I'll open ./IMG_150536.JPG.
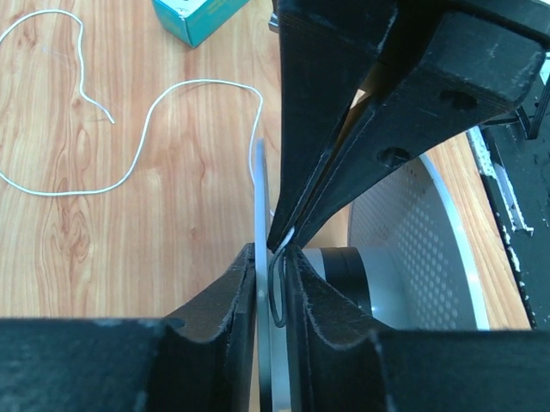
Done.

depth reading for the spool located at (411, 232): 0.17 meters.
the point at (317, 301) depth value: 0.09 meters.
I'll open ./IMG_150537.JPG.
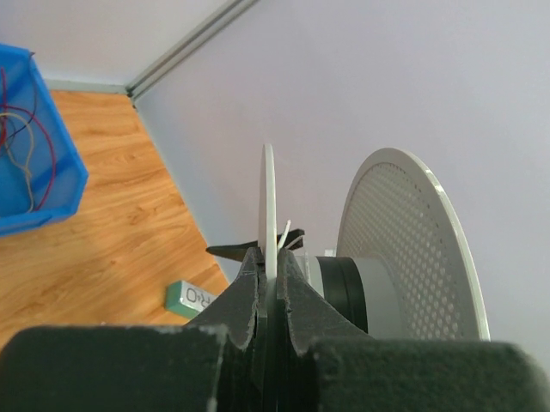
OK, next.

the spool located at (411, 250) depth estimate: 0.15 meters.
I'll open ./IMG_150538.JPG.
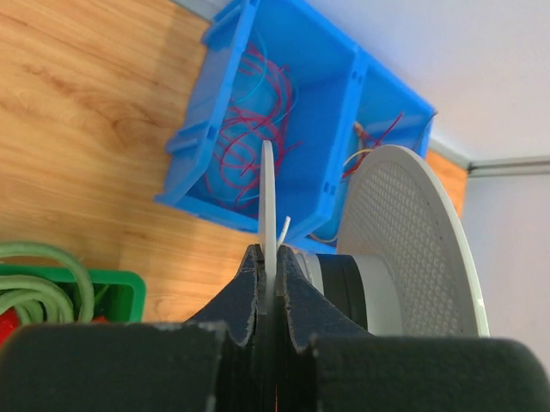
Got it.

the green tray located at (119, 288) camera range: 0.35 meters.
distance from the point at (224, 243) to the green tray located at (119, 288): 0.14 meters.
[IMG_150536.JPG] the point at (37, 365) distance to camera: 0.03 meters.
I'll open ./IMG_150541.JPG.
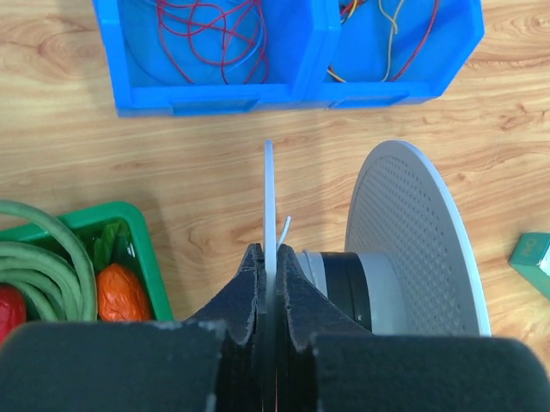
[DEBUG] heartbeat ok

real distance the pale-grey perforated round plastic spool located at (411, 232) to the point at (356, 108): 0.25 meters.
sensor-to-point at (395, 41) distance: 0.41 meters.
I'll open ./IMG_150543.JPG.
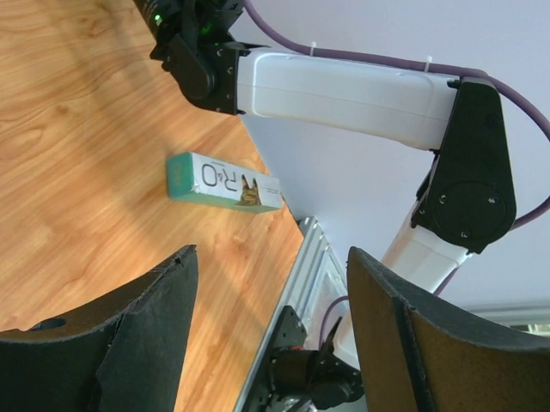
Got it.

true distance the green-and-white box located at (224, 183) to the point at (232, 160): 0.10 meters.
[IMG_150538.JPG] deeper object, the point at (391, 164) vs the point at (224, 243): The point at (224, 243).
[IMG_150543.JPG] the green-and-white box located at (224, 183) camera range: 0.45 meters.
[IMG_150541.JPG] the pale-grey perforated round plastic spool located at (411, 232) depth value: 0.15 meters.
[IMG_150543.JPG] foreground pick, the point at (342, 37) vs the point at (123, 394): The point at (123, 394).
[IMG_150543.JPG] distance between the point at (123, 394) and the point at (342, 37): 0.56 meters.
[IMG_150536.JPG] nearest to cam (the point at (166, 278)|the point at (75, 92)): The point at (166, 278).
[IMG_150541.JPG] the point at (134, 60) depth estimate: 0.33 meters.
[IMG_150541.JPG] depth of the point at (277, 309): 0.09 meters.
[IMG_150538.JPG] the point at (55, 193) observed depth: 0.35 meters.
